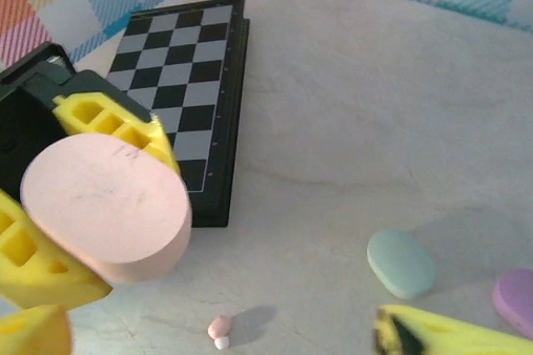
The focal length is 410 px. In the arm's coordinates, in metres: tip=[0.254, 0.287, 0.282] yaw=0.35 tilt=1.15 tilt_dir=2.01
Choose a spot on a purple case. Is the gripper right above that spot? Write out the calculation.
Purple case: pixel (528, 301)
Where the gripper would land: below the picture
Offset right in the picture ≈ 0.180 m
Offset up in the picture ≈ 0.082 m
Picture right, in the arm's axes = (cos(yaw), sin(yaw)) = (cos(0.35), sin(0.35)) = (0.939, 0.343)
Picture up, in the arm's axes = (-sin(yaw), cos(yaw)) = (-0.343, 0.939)
Move = offset right × picture right + offset up × picture up = 0.180 × (0.939, 0.343) + 0.082 × (-0.343, 0.939) = (0.141, 0.139) m
New position = tip + move = (0.254, 0.287) + (0.141, 0.139) = (0.395, 0.426) m
Length of the move = √(0.141² + 0.139²) = 0.198 m
Lined up (within 0.02 m)? 0.198 ≥ 0.02, so no
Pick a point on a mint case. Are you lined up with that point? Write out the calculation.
Mint case: pixel (401, 263)
Where the gripper would land: below the picture
Offset right in the picture ≈ 0.102 m
Offset up in the picture ≈ 0.122 m
Picture right, in the arm's axes = (cos(yaw), sin(yaw)) = (cos(0.35), sin(0.35)) = (0.939, 0.343)
Picture up, in the arm's axes = (-sin(yaw), cos(yaw)) = (-0.343, 0.939)
Move = offset right × picture right + offset up × picture up = 0.102 × (0.939, 0.343) + 0.122 × (-0.343, 0.939) = (0.054, 0.150) m
New position = tip + move = (0.254, 0.287) + (0.054, 0.150) = (0.308, 0.437) m
Length of the move = √(0.054² + 0.150²) = 0.159 m
Lined up (within 0.02 m)? 0.159 ≥ 0.02, so no
